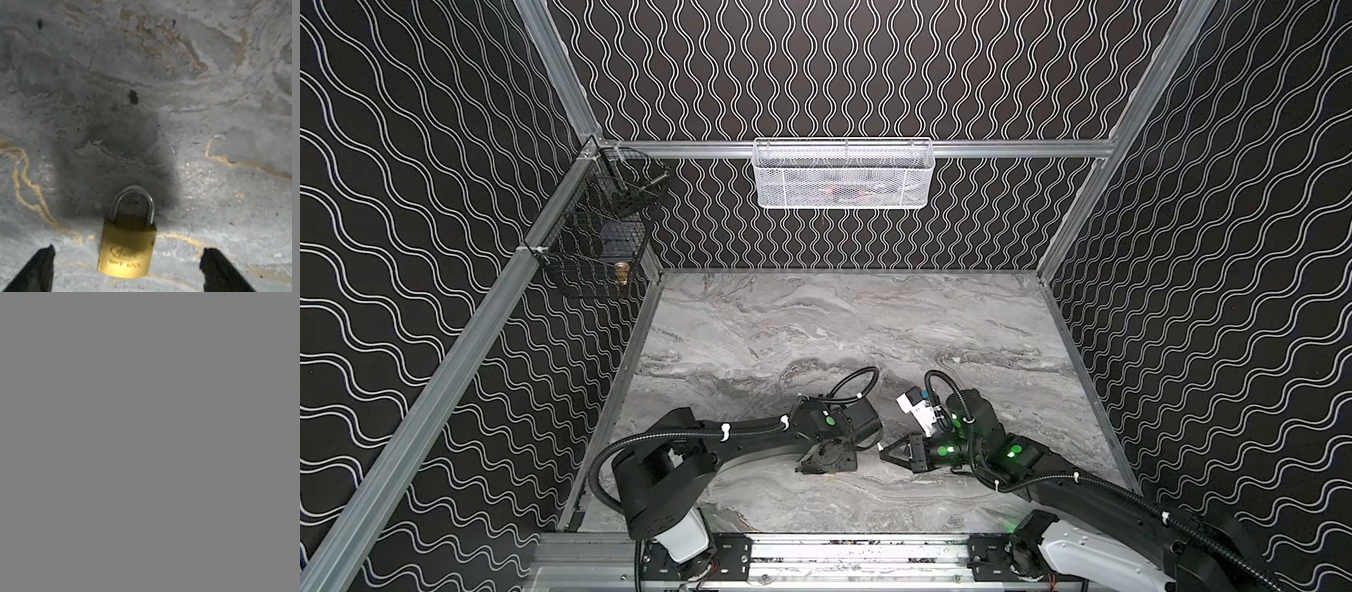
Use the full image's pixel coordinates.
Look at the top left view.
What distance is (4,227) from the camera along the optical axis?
11.4cm

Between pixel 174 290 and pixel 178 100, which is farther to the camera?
pixel 174 290

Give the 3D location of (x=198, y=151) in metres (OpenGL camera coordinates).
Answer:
(0.023, -0.002, -0.114)

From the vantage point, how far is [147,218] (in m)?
0.117

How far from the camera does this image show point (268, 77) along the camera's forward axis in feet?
0.352

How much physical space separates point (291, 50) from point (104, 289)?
139 millimetres

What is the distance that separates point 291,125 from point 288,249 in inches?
2.51

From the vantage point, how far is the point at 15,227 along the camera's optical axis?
11.5 cm

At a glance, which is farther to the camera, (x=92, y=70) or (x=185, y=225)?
(x=185, y=225)

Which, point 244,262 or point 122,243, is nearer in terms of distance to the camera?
point 122,243

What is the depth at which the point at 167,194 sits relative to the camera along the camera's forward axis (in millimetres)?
119

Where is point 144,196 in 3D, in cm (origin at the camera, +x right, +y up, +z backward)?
(-0.1, -2.2, -11.8)

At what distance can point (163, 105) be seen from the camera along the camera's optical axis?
0.346 ft

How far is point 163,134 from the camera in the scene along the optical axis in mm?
110

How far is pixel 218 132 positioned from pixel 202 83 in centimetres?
2.3

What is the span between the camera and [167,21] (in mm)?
95

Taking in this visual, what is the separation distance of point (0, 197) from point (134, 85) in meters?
0.078
